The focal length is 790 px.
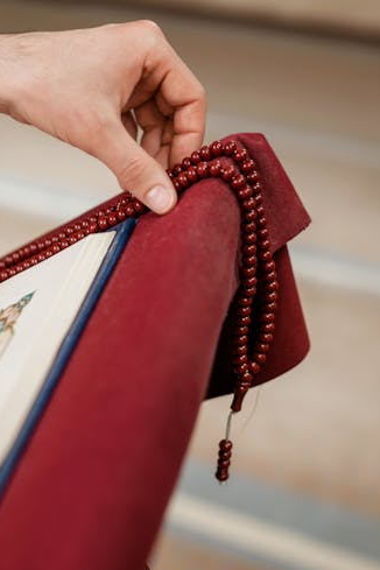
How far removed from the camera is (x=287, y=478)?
52.6 inches

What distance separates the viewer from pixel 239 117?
8.66ft

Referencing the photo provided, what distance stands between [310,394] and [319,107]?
1.60 metres

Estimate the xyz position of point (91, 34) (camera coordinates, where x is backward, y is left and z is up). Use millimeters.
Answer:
(-540, 67, 171)

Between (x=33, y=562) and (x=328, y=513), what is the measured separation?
106cm

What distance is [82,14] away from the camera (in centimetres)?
374

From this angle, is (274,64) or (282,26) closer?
(274,64)

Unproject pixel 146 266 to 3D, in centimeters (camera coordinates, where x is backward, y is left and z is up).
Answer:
(-41, 2, 1)

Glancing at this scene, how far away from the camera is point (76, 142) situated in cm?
54

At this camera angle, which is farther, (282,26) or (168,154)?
(282,26)

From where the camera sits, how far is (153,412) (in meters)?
0.33

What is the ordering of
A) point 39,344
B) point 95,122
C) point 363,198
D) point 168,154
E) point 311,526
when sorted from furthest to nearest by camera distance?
point 363,198 → point 311,526 → point 168,154 → point 95,122 → point 39,344

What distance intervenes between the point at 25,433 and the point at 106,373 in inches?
1.8

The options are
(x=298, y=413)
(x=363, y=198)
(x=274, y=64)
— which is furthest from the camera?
(x=274, y=64)

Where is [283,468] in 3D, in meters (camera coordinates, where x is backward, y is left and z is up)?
(-1.35, -0.16, -0.31)

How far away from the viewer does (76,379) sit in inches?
14.1

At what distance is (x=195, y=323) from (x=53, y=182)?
76.8 inches

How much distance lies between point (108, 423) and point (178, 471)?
3cm

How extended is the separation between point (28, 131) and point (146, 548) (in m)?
2.42

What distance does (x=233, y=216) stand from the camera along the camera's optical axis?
0.46 metres

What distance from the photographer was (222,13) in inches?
156

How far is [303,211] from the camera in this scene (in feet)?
1.70
